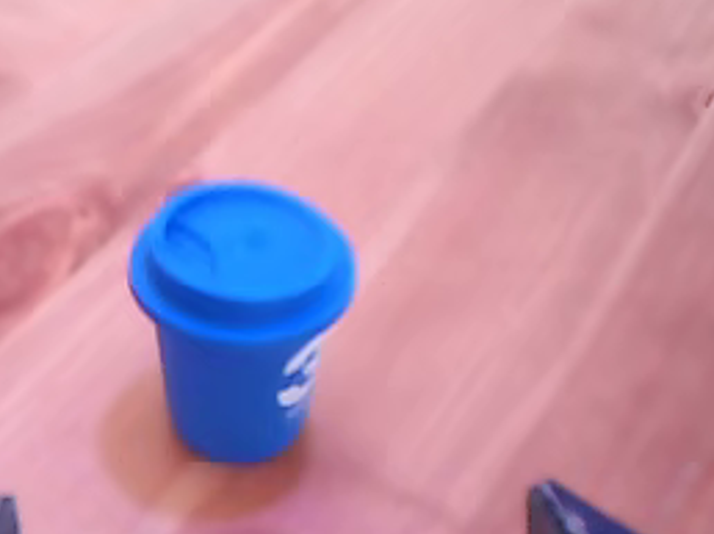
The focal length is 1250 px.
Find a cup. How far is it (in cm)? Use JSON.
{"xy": [244, 275], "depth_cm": 19.1}
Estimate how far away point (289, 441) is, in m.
0.217
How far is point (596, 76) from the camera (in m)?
0.313
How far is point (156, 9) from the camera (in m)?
0.332
